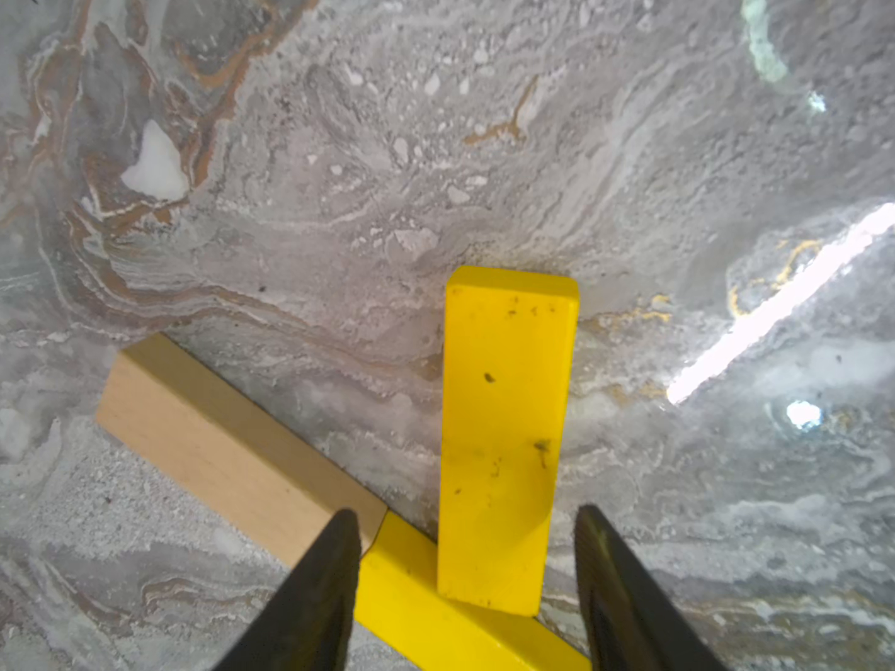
To aim at the slanted yellow bar @ (505, 427), must I shift up or down in what my camera sees?
Options: down | up
up
If I wanted my jaws lined up with the slanted yellow bar @ (505, 427), how far would I slide sideways? I need it in cm.
Right 0.9 centimetres.
tcp to the slanted yellow bar @ (505, 427) along the approach axis, how far
Options: 1.5 centimetres | 2.6 centimetres
1.5 centimetres
